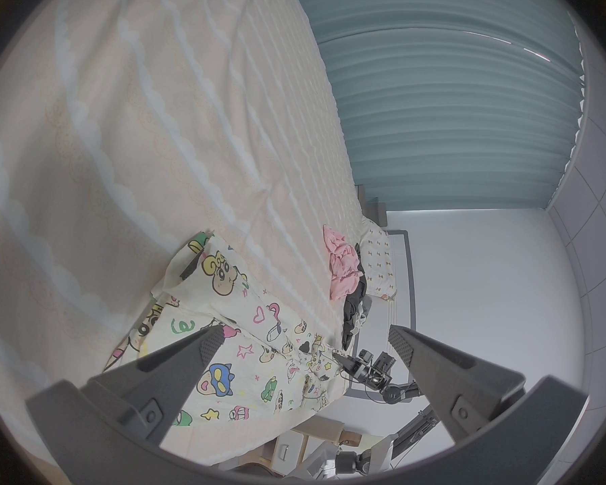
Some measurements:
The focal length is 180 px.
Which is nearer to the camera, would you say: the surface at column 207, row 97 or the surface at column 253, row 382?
The surface at column 207, row 97

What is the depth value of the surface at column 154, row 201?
12.3 centimeters

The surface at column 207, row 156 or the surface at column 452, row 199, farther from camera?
The surface at column 452, row 199

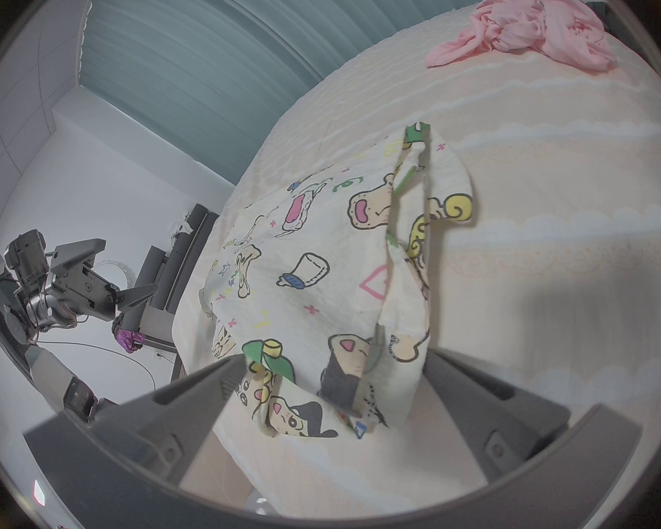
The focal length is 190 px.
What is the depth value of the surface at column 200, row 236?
180.9 centimeters

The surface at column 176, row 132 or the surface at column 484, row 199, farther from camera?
The surface at column 176, row 132

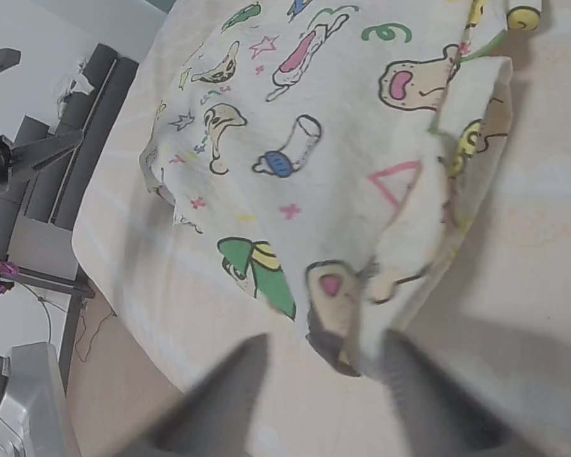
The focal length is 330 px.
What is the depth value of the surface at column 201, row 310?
23.7 centimeters

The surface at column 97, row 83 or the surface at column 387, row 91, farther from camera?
The surface at column 97, row 83

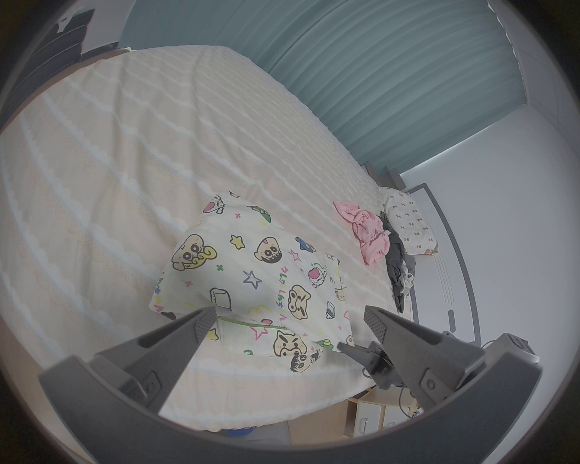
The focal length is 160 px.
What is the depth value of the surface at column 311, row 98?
104.9 centimeters

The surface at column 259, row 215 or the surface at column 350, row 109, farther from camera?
The surface at column 350, row 109

